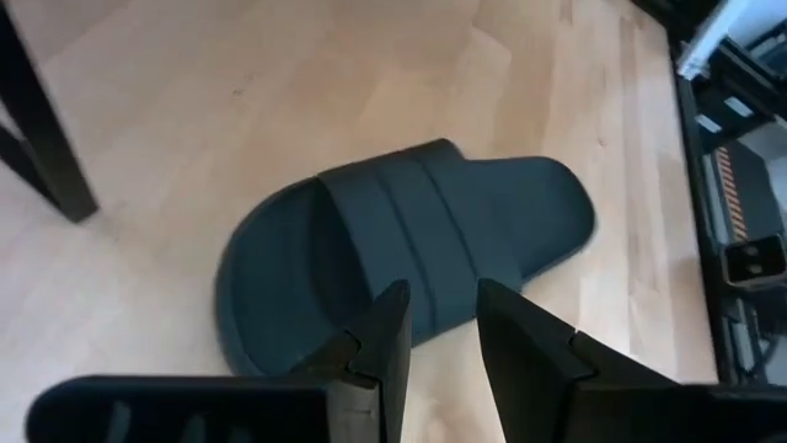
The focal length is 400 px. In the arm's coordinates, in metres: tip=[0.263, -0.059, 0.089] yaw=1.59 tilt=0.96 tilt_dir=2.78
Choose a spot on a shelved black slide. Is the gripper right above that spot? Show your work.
Shelved black slide: at (433, 219)
Where the gripper would land: (322, 359)
Error right in the image ≈ 0.024 m
Error up in the image ≈ 0.050 m
Image right, in the arm's axes = (cos(yaw), sin(yaw)) = (cos(1.59), sin(1.59)) = (-0.019, 1.000)
Image up, in the arm's axes = (-sin(yaw), cos(yaw)) = (-1.000, -0.019)
Move = error right * image right + error up * image up = 0.024 * (-0.019, 1.000) + 0.050 * (-1.000, -0.019) = (-0.050, 0.023) m
Goal = tip + move = (0.263, -0.059) + (-0.050, 0.023) = (0.213, -0.036) m
Distance to move = sqrt((-0.050)^2 + 0.023^2) = 0.055 m
Lined up (within 0.02 m)? 0.055 >= 0.02, so no
